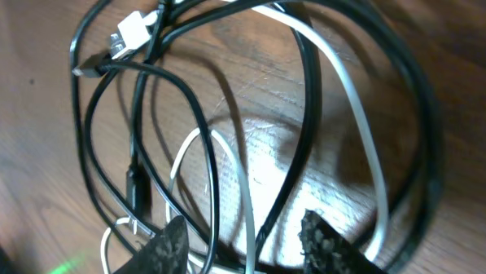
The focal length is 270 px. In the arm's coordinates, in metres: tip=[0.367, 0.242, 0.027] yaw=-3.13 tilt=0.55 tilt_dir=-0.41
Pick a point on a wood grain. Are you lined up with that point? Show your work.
Wood grain: at (234, 58)
Spot straight below the gripper: (273, 207)
Gap right in the picture ≈ -0.020 m
Gap up in the picture ≈ 0.067 m
Picture right, in the arm's axes = (cos(yaw), sin(yaw)) = (cos(-3.13), sin(-3.13)) = (-1.000, -0.012)
Picture up, in the arm's axes = (-sin(yaw), cos(yaw)) = (0.012, -1.000)
Move = gap right × picture right + gap up × picture up = -0.020 × (-1.000, -0.012) + 0.067 × (0.012, -1.000) = (0.021, -0.067) m
New position = tip + move = (0.367, 0.242) + (0.021, -0.067) = (0.388, 0.175) m
Distance to move = √(0.021² + (-0.067)²) = 0.070 m
Lined up (within 0.02 m)? 0.070 ≥ 0.02, so no
